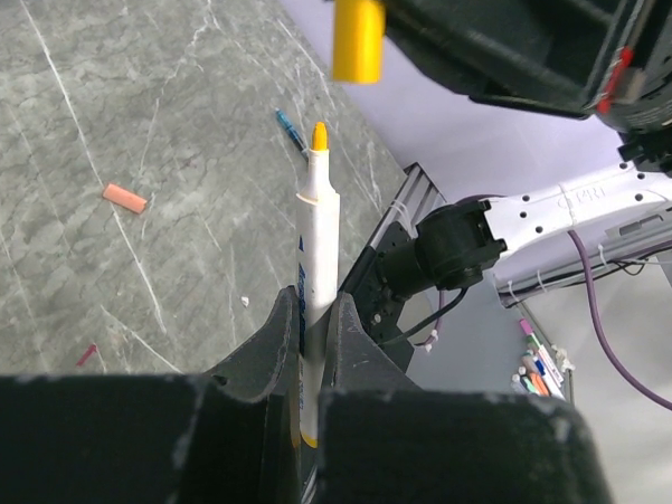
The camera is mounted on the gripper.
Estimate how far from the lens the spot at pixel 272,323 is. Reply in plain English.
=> Approximately 0.110 m.
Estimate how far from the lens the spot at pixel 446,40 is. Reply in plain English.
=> Approximately 0.108 m.
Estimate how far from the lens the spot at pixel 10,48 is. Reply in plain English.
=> Approximately 0.328 m.
